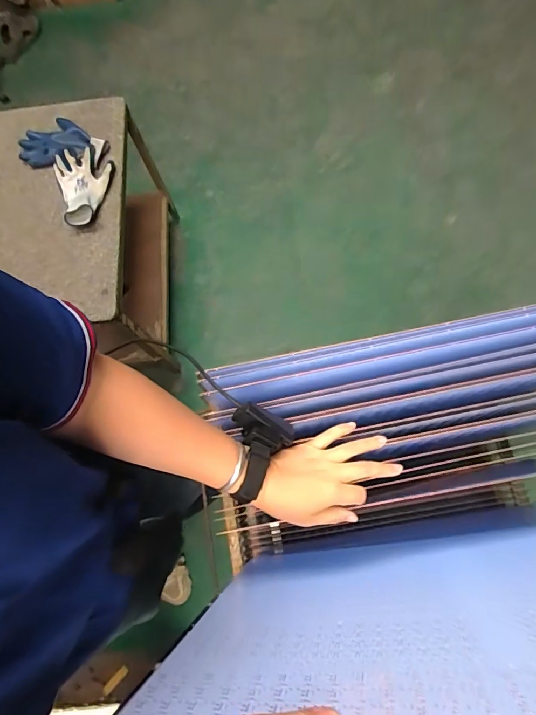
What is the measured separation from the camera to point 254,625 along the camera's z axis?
0.423 metres

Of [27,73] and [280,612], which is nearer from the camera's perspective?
[280,612]

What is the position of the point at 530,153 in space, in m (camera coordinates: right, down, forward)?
(0.977, -0.760, 1.556)

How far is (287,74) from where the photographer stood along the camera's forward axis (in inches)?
60.97

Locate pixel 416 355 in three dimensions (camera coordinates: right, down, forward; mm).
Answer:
(190, -3, 534)

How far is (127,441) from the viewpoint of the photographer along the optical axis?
374mm

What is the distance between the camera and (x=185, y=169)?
1.615 m

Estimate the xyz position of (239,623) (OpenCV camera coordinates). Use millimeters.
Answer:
(-29, 273, 429)

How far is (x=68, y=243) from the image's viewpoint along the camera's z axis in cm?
95.4

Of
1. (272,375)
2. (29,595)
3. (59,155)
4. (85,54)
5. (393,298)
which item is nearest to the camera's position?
(29,595)

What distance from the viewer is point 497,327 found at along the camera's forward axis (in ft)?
1.739

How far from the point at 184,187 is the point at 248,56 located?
0.556 metres

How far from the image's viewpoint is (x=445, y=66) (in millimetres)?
1499

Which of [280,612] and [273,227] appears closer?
[280,612]

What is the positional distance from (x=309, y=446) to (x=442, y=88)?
159.7cm

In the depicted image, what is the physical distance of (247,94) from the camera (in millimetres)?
1611

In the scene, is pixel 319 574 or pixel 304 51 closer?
pixel 319 574

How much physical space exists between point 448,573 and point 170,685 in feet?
1.073

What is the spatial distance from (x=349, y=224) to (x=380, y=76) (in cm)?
57.1

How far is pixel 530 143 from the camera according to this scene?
156.3cm

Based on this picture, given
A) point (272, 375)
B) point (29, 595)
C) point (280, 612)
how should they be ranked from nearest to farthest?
point (29, 595) → point (280, 612) → point (272, 375)

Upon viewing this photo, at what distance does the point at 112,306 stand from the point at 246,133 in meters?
1.021

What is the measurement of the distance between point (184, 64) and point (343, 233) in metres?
0.855
